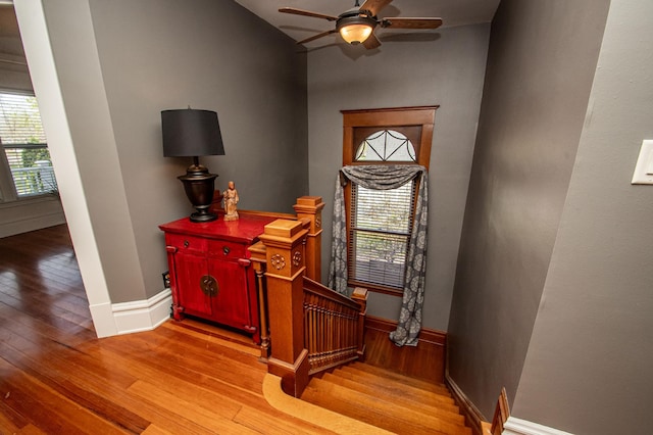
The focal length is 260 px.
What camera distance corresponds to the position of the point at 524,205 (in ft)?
4.23

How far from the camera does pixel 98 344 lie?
1696 mm

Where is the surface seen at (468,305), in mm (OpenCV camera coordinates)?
(1354, 840, 2467)

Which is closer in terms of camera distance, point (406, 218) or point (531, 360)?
point (531, 360)

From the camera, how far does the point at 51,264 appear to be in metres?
2.96

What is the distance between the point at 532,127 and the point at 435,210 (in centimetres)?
224

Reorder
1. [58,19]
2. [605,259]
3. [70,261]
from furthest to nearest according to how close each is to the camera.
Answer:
[70,261]
[58,19]
[605,259]

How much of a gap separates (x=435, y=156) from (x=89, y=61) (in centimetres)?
335

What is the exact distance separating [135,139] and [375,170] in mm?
2661

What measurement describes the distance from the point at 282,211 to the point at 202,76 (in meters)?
1.80

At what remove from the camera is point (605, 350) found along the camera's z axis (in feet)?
3.20

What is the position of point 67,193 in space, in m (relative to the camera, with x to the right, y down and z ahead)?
(-1.59, -0.15, 1.59)

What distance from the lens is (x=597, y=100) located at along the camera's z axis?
2.70 feet

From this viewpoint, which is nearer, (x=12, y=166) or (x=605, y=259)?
(x=605, y=259)

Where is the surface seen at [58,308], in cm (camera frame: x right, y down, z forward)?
(-216, 73, 209)

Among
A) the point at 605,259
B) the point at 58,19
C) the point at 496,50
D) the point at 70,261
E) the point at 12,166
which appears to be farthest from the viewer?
the point at 12,166

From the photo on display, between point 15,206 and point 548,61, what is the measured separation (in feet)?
22.7

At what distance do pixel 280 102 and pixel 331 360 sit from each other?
2.90 meters

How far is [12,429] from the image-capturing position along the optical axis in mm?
1174

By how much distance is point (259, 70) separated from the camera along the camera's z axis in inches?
111

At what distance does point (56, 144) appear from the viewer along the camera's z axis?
150 cm

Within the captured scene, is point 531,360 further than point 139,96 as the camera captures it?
No

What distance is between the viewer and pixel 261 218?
201cm
